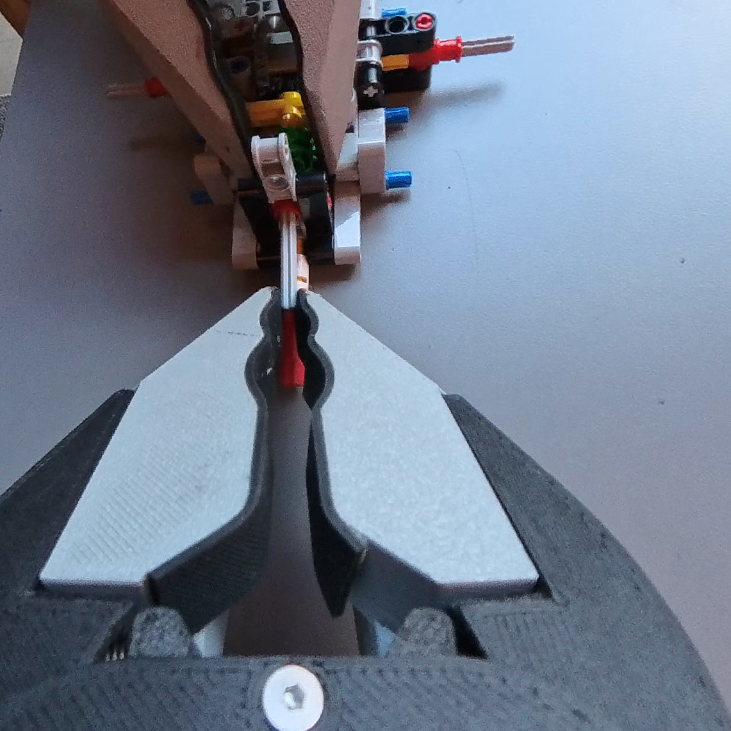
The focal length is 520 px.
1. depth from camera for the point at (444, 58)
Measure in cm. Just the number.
16.5
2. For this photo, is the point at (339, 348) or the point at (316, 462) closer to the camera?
point at (316, 462)
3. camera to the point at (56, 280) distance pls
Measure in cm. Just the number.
17.3
